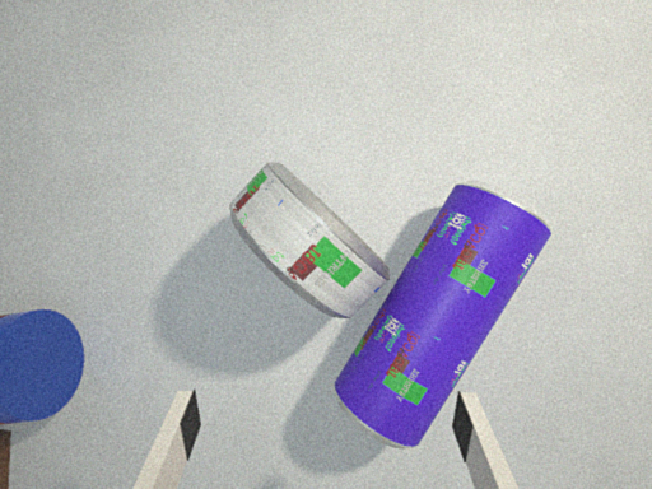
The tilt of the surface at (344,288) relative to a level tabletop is 46°.
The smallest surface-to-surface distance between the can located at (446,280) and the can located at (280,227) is 0.6 cm.
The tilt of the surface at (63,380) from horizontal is 90°.
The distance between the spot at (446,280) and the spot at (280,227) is 8.2 cm.
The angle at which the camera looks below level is 81°.
